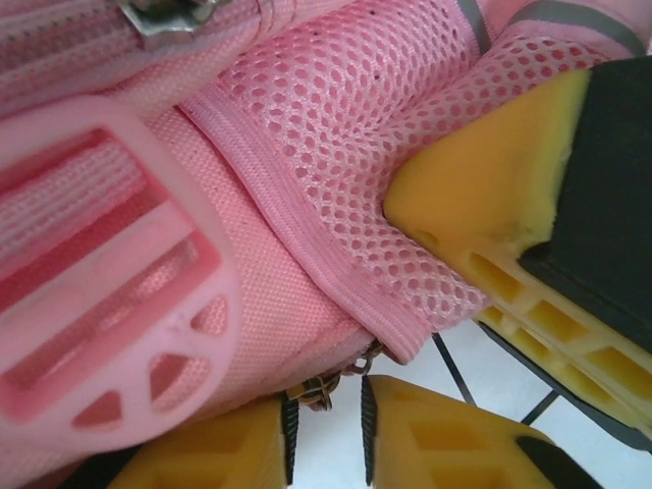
From this vantage point, how far off is point (635, 451) in cm? A rough figure will do. Answer: 18 centimetres
Let me know the depth of point (432, 436). [cm] A rough figure will do. Answer: 7 centimetres
point (529, 364) or point (519, 371) nearer to camera Answer: point (529, 364)
Depth reading at point (278, 222) in cm? A rough figure will do. Answer: 7 centimetres
please estimate depth for point (213, 280)
[cm] A rough figure will do. Answer: 6 centimetres
Estimate the distance that separates point (432, 436) and point (519, 371). [cm] A rough figure will do. Answer: 12 centimetres
What's the distance from my viewpoint to point (280, 110) in cm? A rough figure will do. Answer: 7 centimetres
